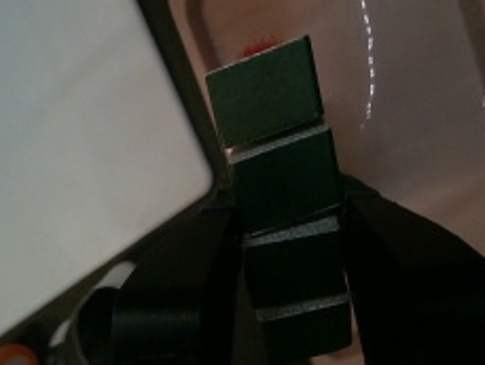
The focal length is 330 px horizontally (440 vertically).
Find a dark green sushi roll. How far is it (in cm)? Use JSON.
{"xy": [270, 105], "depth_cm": 10.7}
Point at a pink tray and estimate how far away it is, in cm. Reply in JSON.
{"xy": [420, 73], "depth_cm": 18.7}
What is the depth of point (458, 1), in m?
0.18
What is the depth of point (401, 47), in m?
0.19
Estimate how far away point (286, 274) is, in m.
0.11
